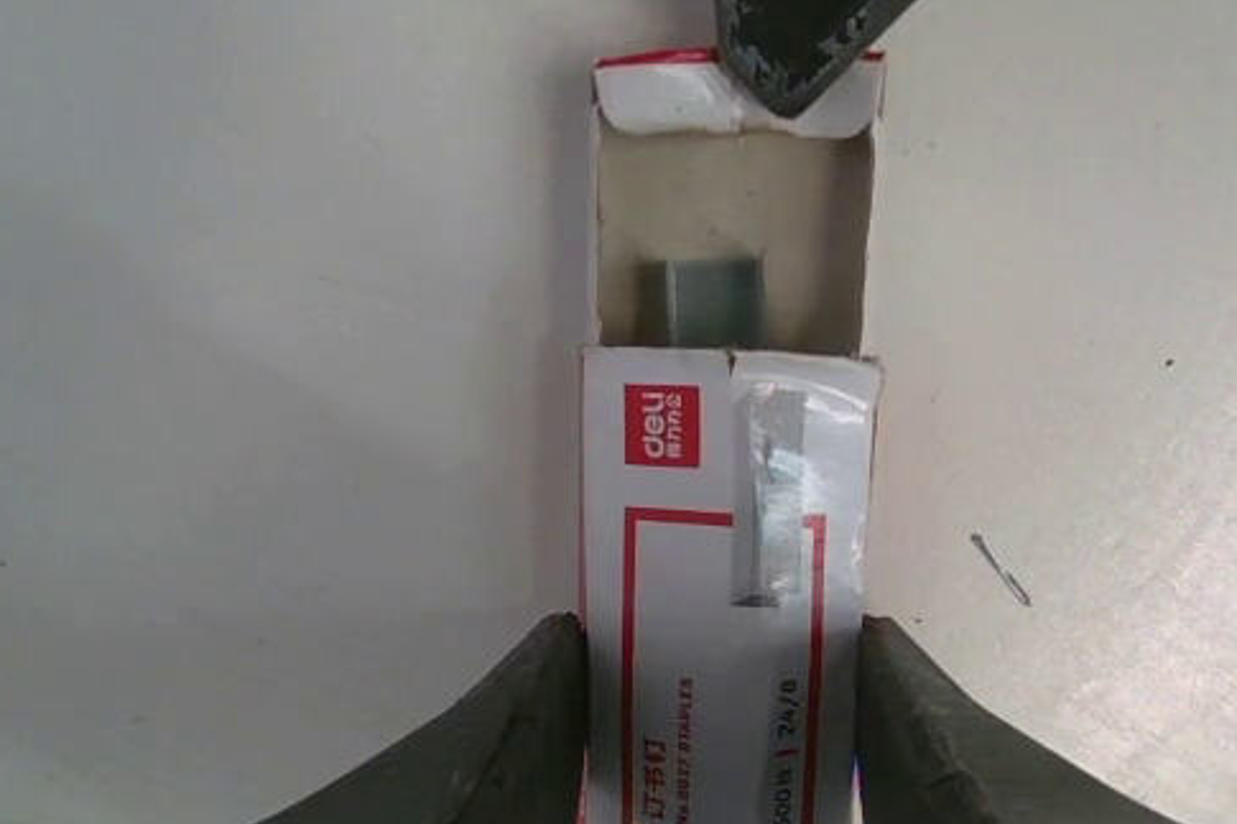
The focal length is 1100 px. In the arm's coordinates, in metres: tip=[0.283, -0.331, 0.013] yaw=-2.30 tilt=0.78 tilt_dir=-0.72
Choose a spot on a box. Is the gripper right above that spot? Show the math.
Box: at (730, 429)
Spot straight below the gripper: (720, 642)
Offset right in the image ≈ 0.002 m
Offset up in the image ≈ 0.028 m
Image right, in the arm's axes = (cos(yaw), sin(yaw)) = (cos(-2.30), sin(-2.30)) = (-0.666, -0.746)
Image up, in the arm's axes = (-sin(yaw), cos(yaw)) = (0.746, -0.666)
Move = offset right × image right + offset up × image up = 0.002 × (-0.666, -0.746) + 0.028 × (0.746, -0.666) = (0.020, -0.020) m
Target = tip + move = (0.283, -0.331) + (0.020, -0.020) = (0.303, -0.351) m
Length of the move = √(0.020² + (-0.020)²) = 0.028 m
Lined up (within 0.02 m)? 0.028 ≥ 0.02, so no
